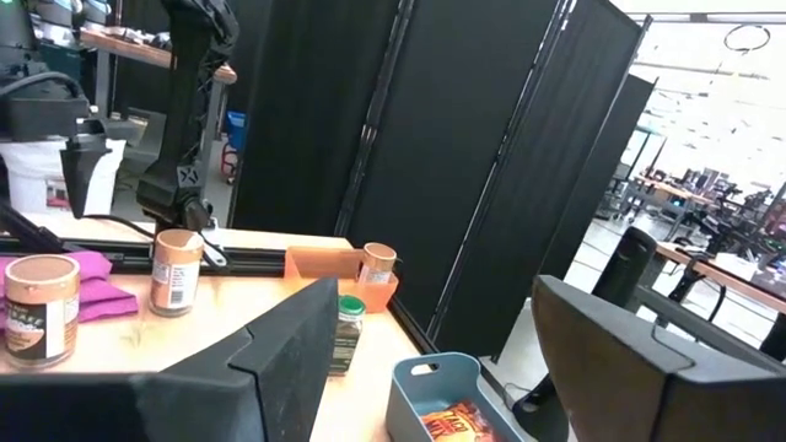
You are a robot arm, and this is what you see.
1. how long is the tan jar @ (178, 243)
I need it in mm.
120 mm.
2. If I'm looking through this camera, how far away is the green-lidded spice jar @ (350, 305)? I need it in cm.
52.7 cm.
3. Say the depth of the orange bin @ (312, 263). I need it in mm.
763 mm.
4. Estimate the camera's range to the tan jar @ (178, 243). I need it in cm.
53.2 cm.
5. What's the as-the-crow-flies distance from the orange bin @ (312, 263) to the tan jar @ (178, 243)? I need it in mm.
271 mm.
